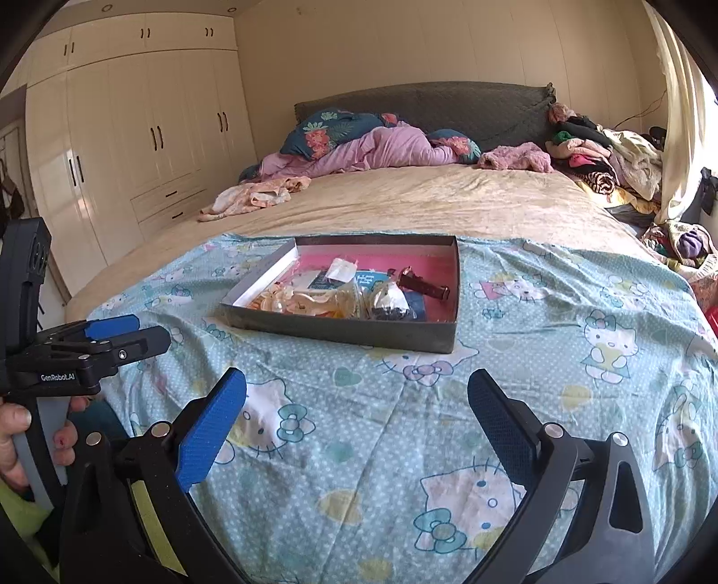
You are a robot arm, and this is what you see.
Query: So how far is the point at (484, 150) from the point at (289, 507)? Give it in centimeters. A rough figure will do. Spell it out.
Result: two hundred eight centimetres
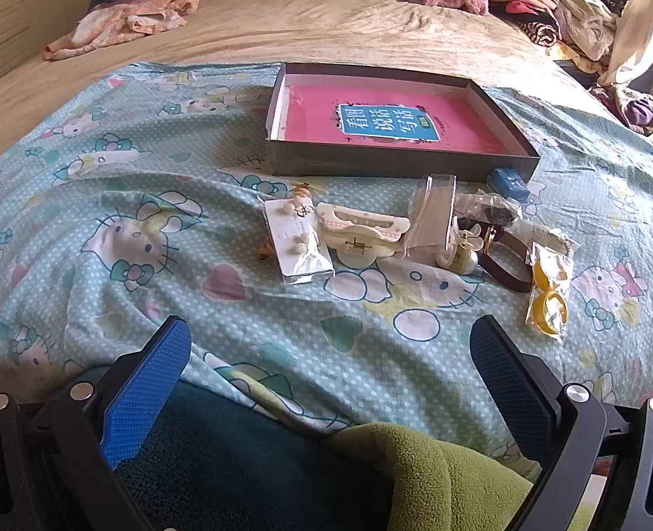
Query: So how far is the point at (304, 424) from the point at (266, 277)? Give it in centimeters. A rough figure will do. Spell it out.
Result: eleven centimetres
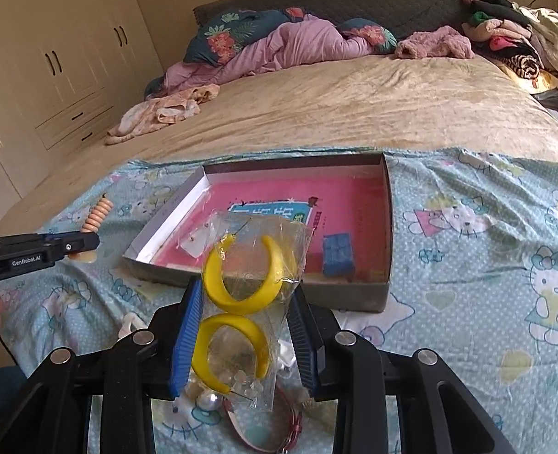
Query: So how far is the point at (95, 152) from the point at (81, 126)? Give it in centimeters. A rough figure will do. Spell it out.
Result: one hundred thirty-one centimetres
